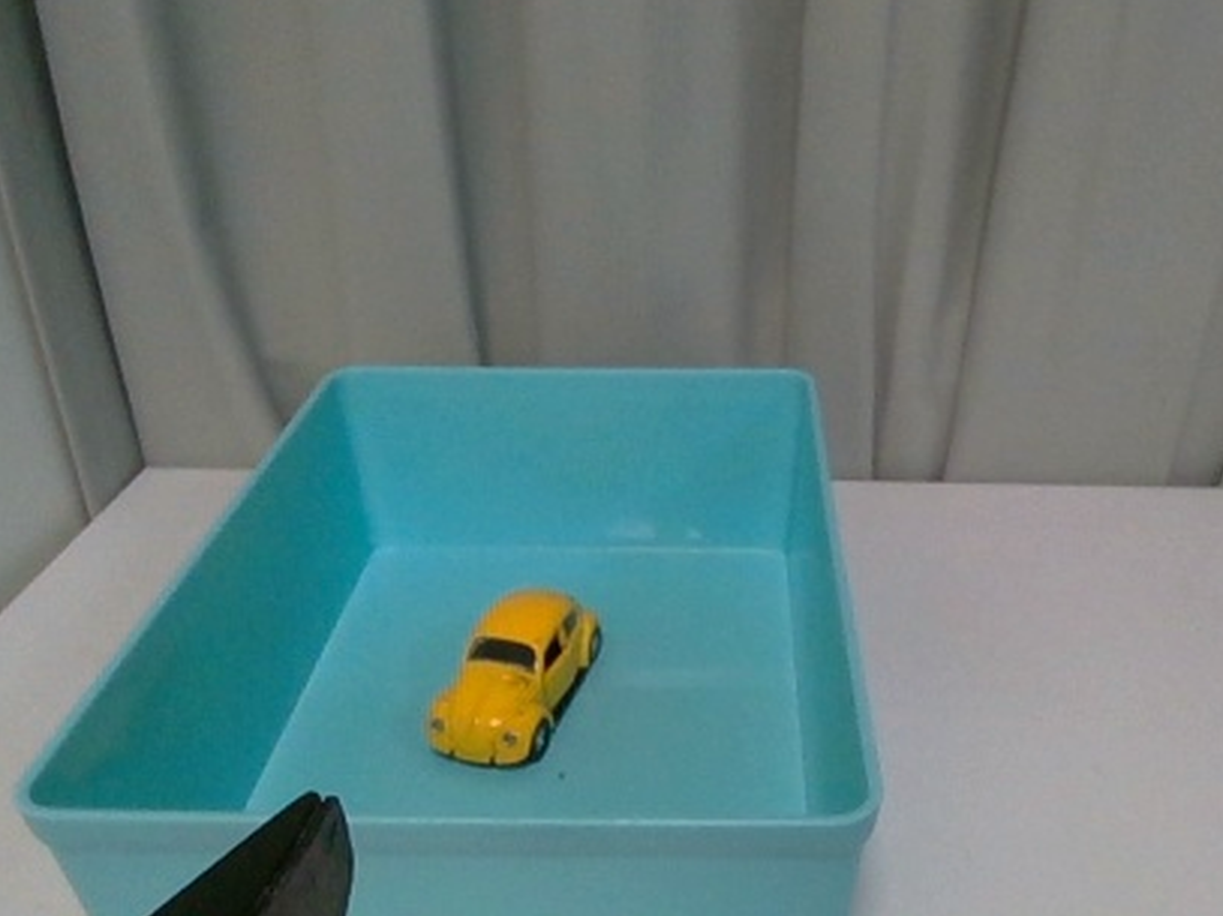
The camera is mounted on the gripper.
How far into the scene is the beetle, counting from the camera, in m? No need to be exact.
Somewhere near 0.47 m.
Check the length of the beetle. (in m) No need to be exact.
I make the beetle about 0.08 m.
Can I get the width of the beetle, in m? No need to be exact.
0.04 m, roughly.
